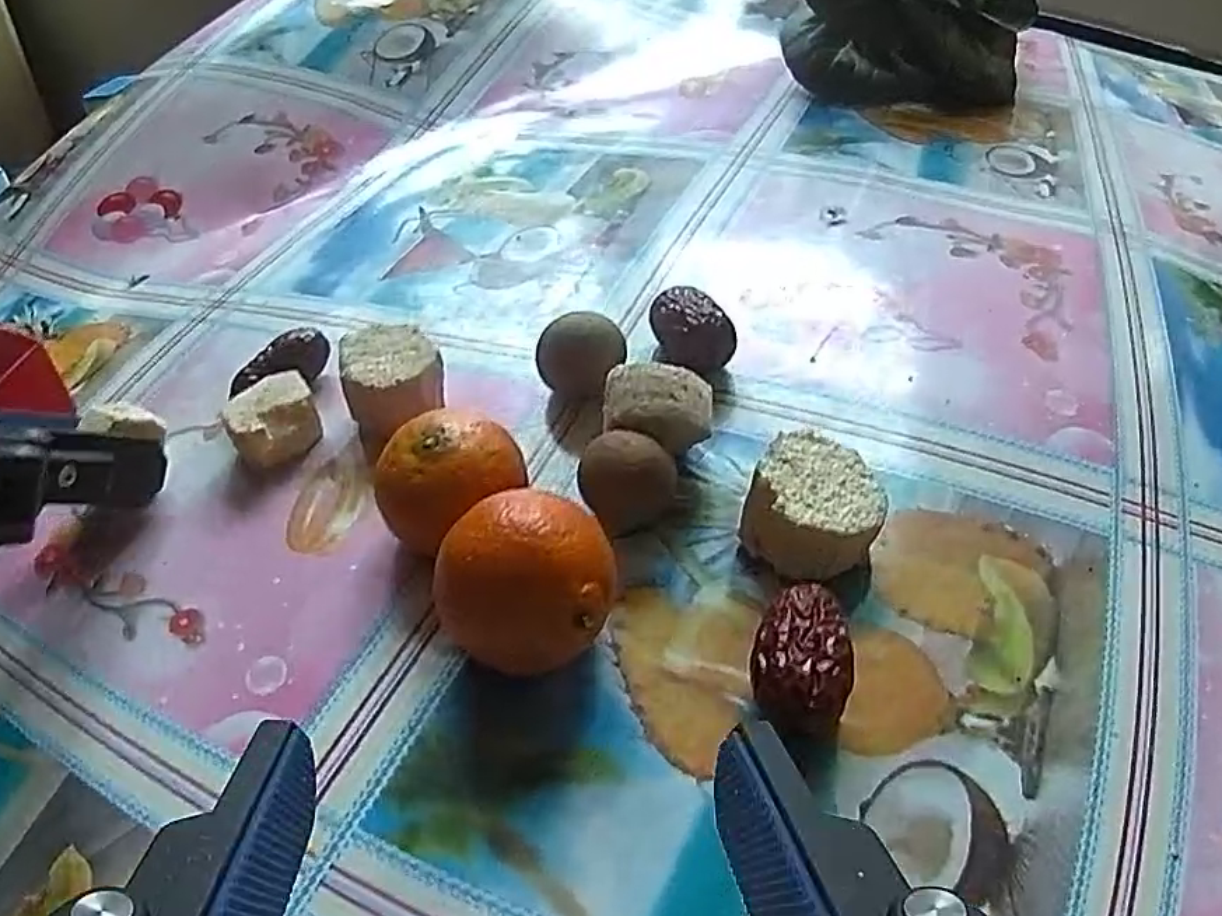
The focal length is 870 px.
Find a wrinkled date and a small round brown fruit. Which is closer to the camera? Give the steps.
Wrinkled date: pixel (801, 651), depth ~ 14.8 cm
Small round brown fruit: pixel (630, 481), depth ~ 18.2 cm
Depths: 14.8 < 18.2
Closer: wrinkled date
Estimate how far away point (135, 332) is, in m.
0.298
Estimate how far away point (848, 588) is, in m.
0.172
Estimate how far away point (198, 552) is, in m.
0.212
